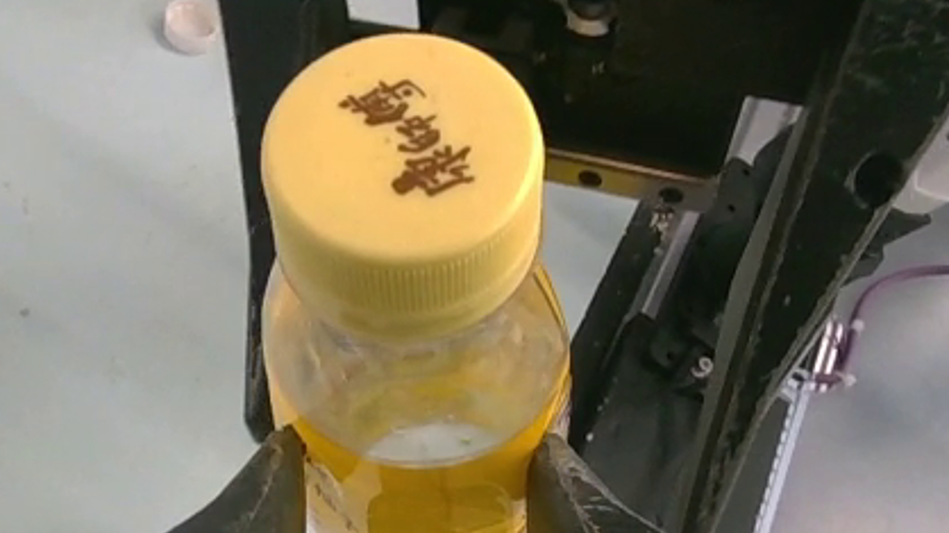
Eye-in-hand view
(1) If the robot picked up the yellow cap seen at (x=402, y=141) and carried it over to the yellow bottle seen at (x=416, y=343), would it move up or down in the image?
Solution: Down.
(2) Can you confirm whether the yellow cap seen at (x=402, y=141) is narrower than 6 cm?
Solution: Yes.
